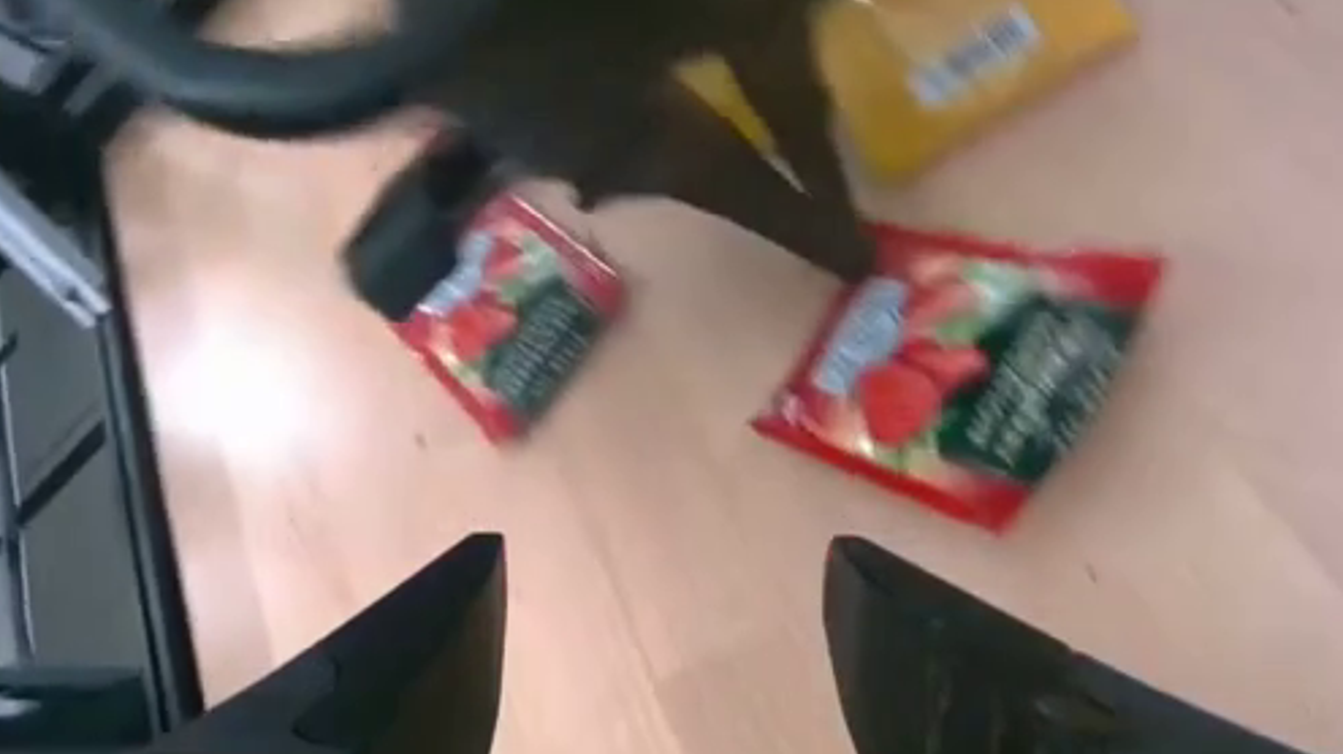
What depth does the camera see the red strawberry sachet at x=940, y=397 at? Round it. Estimated at 8 inches.
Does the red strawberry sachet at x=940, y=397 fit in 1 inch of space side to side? No.
